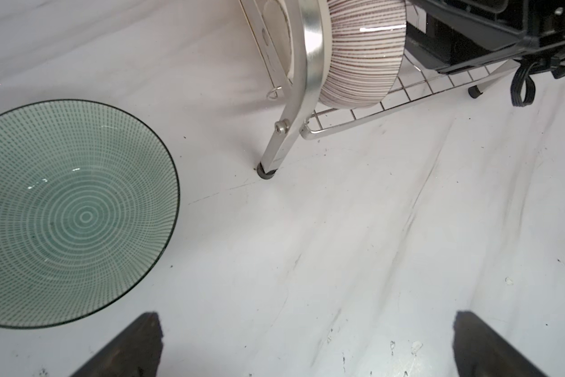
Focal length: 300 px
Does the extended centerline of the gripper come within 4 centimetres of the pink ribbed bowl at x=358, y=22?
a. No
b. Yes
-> a.
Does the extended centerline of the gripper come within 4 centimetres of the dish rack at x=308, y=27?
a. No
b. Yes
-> a.
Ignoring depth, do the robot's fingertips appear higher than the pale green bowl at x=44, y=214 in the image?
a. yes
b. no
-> b.
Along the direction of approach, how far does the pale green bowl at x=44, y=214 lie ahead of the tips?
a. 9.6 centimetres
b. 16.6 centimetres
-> a.
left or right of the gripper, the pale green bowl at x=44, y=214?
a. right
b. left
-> b.
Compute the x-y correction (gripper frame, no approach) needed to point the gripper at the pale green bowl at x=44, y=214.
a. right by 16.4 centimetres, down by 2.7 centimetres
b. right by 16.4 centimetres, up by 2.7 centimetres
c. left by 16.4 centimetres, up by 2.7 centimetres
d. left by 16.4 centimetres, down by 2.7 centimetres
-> d.
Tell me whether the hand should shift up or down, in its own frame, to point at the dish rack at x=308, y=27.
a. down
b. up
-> b.
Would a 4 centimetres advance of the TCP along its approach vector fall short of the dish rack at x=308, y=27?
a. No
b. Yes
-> b.
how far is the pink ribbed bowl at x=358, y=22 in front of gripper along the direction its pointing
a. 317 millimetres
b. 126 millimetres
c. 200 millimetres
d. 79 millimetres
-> b.
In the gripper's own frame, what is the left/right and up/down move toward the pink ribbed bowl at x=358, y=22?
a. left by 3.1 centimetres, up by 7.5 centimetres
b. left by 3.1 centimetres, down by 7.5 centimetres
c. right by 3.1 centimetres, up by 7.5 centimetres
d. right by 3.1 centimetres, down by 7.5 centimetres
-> c.
